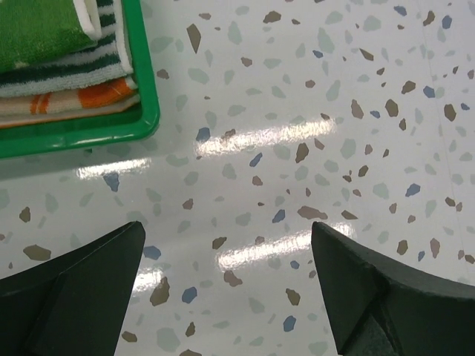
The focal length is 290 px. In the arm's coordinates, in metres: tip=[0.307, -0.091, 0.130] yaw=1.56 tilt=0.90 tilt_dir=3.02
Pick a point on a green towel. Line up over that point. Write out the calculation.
Green towel: pixel (40, 30)
Going straight down, the gripper lands at: (212, 213)
Gap right in the picture ≈ -0.110 m
Gap up in the picture ≈ 0.116 m
Picture right, in the arm's axes = (cos(yaw), sin(yaw)) = (cos(1.56), sin(1.56)) = (0.011, 1.000)
Picture up, in the arm's axes = (-sin(yaw), cos(yaw)) = (-1.000, 0.011)
Move = gap right × picture right + gap up × picture up = -0.110 × (0.011, 1.000) + 0.116 × (-1.000, 0.011) = (-0.117, -0.109) m
Goal = tip + move = (0.307, -0.091) + (-0.117, -0.109) = (0.190, -0.200) m
Length of the move = √((-0.117)² + (-0.109)²) = 0.160 m
Lined up before the move (within 0.02 m)? 0.160 ≥ 0.02, so no
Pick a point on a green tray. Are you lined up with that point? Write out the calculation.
Green tray: pixel (137, 122)
Going straight down, the gripper lands at: (212, 213)
Gap right in the picture ≈ -0.056 m
Gap up in the picture ≈ 0.065 m
Picture right, in the arm's axes = (cos(yaw), sin(yaw)) = (cos(1.56), sin(1.56)) = (0.011, 1.000)
Picture up, in the arm's axes = (-sin(yaw), cos(yaw)) = (-1.000, 0.011)
Move = gap right × picture right + gap up × picture up = -0.056 × (0.011, 1.000) + 0.065 × (-1.000, 0.011) = (-0.066, -0.055) m
Goal = tip + move = (0.307, -0.091) + (-0.066, -0.055) = (0.241, -0.146) m
Length of the move = √((-0.066)² + (-0.055)²) = 0.086 m
Lined up (within 0.02 m)? 0.086 ≥ 0.02, so no
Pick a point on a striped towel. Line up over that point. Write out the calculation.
Striped towel: pixel (101, 63)
Going straight down, the gripper lands at: (212, 213)
Gap right in the picture ≈ -0.083 m
Gap up in the picture ≈ 0.108 m
Picture right, in the arm's axes = (cos(yaw), sin(yaw)) = (cos(1.56), sin(1.56)) = (0.011, 1.000)
Picture up, in the arm's axes = (-sin(yaw), cos(yaw)) = (-1.000, 0.011)
Move = gap right × picture right + gap up × picture up = -0.083 × (0.011, 1.000) + 0.108 × (-1.000, 0.011) = (-0.109, -0.082) m
Goal = tip + move = (0.307, -0.091) + (-0.109, -0.082) = (0.198, -0.173) m
Length of the move = √((-0.109)² + (-0.082)²) = 0.136 m
Lined up before the move (within 0.02 m)? 0.136 ≥ 0.02, so no
